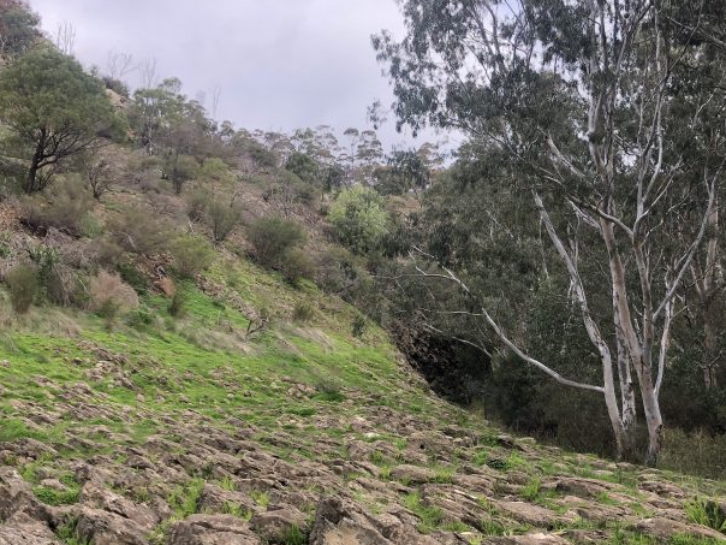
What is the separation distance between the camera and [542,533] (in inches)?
251

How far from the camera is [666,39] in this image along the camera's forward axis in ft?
55.2

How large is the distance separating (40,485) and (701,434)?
14654mm

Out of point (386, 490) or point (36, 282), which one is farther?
point (36, 282)

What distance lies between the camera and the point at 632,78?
18440 mm

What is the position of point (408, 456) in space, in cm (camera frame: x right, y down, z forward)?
(79, 319, 1163)

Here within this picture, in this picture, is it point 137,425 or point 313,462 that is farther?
point 137,425

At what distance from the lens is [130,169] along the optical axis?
39356mm

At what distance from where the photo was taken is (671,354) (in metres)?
21.1

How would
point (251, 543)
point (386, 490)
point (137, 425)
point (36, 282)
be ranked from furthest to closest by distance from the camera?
1. point (36, 282)
2. point (137, 425)
3. point (386, 490)
4. point (251, 543)

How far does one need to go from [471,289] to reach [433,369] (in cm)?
1318

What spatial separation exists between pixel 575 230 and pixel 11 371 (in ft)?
51.1

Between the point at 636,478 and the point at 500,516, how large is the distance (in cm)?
479

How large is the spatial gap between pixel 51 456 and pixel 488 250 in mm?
17091

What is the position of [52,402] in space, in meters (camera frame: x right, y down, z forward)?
(-5.44, 2.33, 12.63)

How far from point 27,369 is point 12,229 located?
10308 millimetres

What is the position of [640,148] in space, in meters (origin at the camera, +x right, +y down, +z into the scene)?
(7.30, -3.25, 17.68)

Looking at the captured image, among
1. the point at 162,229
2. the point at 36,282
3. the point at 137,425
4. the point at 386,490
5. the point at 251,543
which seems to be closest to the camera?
the point at 251,543

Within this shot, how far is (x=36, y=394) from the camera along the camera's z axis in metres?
13.0

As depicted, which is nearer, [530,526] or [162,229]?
[530,526]

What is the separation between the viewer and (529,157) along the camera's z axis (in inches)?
703

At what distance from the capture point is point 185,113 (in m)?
53.6

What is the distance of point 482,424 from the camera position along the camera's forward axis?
21.7 metres
